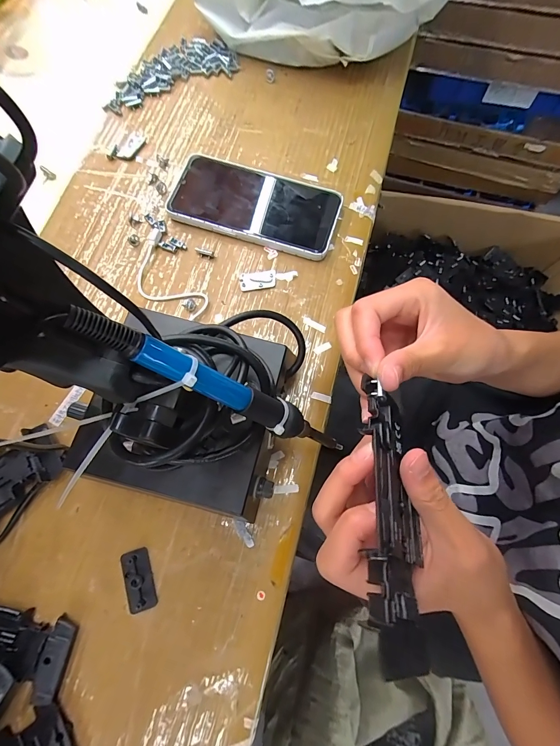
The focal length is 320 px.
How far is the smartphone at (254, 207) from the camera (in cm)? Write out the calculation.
Edge pixels: (176, 184), (334, 230)
Actual span across the view ~ 16.6 cm
Span in the image = sqrt((334 - 176)**2 + (230 - 184)**2) = 165 px
Depth = focal length * actual span / span in the image = 320 * 16.6 / 165 = 32.2 cm
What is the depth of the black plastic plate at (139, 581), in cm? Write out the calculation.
Edge pixels: (132, 550), (144, 611)
Actual span across the view ~ 4.6 cm
Span in the image = sqrt((144 - 132)**2 + (611 - 550)**2) = 62 px
Depth = focal length * actual span / span in the image = 320 * 4.6 / 62 = 23.7 cm
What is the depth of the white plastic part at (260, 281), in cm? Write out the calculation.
Edge pixels: (239, 283), (276, 278)
Actual span across the view ~ 3.6 cm
Span in the image = sqrt((276 - 239)**2 + (283 - 278)**2) = 37 px
Depth = focal length * actual span / span in the image = 320 * 3.6 / 37 = 31.1 cm
